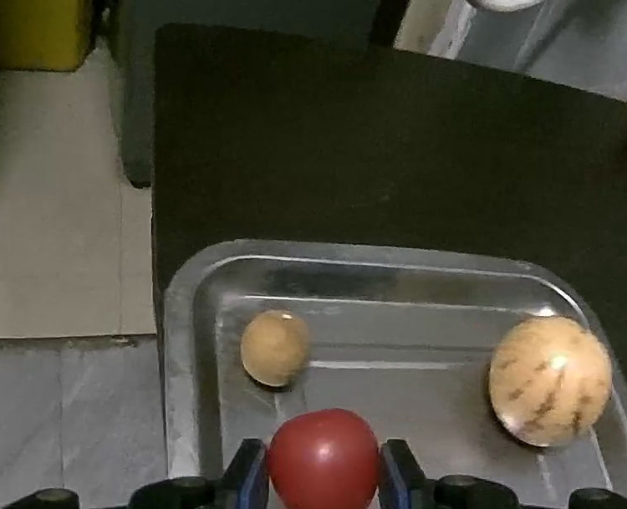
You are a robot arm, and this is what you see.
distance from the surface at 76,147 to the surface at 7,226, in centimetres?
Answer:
29.1
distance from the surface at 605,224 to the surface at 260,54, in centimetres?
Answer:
25.9
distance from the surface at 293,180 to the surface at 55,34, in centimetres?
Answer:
144.4
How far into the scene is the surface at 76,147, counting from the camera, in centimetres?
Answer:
139.8
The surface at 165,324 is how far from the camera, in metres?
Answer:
0.232
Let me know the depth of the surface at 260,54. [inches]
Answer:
16.1
